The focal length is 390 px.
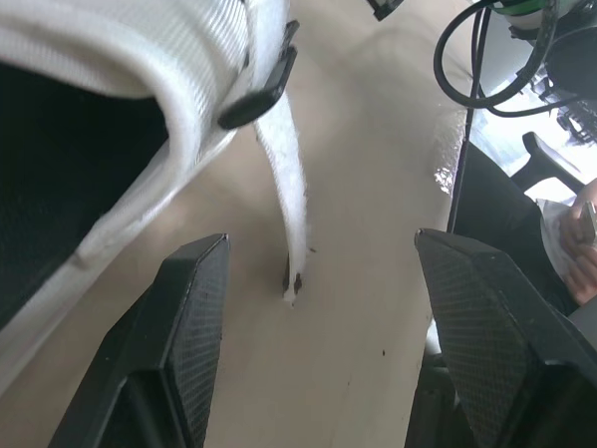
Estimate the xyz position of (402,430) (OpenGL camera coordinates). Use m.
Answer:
(0.036, -0.072, -0.136)

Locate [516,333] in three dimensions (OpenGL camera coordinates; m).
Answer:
(0.034, -0.017, -0.061)

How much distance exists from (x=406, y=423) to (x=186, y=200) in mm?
111

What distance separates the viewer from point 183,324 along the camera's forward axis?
0.065 metres

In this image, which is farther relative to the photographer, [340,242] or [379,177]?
[379,177]

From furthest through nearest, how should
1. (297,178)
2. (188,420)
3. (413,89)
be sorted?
(413,89) → (297,178) → (188,420)

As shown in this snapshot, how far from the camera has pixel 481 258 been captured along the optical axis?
76mm

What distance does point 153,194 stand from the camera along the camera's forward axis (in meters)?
0.077

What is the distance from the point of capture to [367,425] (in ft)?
0.426

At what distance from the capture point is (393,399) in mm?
141

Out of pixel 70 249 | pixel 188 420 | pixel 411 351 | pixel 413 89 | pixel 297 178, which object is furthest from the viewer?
pixel 413 89

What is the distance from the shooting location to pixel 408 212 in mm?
215

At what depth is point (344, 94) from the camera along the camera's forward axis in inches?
9.60

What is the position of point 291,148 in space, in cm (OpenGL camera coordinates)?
(-0.2, 2.0, -10.5)

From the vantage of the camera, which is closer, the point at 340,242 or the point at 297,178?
the point at 297,178

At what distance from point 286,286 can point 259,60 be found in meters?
0.082

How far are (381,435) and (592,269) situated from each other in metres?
0.931

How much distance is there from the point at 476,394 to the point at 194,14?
87 mm

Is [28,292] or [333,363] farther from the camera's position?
[333,363]

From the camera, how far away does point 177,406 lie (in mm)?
61

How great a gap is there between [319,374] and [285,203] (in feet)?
0.200

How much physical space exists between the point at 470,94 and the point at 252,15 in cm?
31.8

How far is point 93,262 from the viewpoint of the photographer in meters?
0.092
